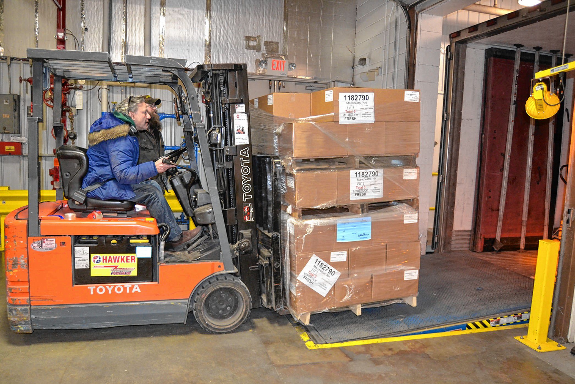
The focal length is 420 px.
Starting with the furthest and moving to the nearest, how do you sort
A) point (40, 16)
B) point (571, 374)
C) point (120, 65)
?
1. point (40, 16)
2. point (120, 65)
3. point (571, 374)

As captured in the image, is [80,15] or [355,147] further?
[80,15]

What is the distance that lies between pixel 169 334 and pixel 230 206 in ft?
4.69

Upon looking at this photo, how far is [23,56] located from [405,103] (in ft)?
21.2

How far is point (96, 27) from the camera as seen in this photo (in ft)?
23.9

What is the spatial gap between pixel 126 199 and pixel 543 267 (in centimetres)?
423

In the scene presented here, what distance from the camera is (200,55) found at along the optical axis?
25.7 feet

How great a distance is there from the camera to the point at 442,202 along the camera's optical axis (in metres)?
7.53

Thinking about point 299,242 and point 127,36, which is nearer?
point 299,242

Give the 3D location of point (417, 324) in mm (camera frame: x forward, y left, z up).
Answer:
(4461, -1375, -1405)

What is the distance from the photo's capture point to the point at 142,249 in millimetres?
3986

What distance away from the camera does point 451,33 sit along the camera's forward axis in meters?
7.37

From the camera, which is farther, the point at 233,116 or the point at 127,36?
the point at 127,36

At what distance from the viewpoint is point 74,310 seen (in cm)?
389

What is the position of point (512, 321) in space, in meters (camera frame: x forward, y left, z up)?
(4.71, -2.52, -1.45)

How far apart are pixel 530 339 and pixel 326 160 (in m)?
2.80

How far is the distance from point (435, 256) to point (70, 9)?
7575 mm

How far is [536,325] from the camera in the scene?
4250 millimetres

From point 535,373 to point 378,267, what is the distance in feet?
5.44

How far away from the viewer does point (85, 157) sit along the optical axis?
398cm

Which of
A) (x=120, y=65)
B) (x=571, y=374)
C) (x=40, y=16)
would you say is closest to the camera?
(x=571, y=374)

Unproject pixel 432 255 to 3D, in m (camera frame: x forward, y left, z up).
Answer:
(7.39, -2.56, -1.11)

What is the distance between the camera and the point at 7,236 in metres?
3.74
